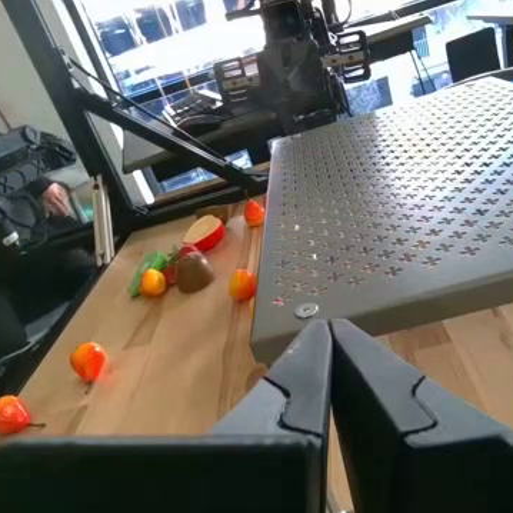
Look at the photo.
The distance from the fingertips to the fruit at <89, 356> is 39.1 cm.
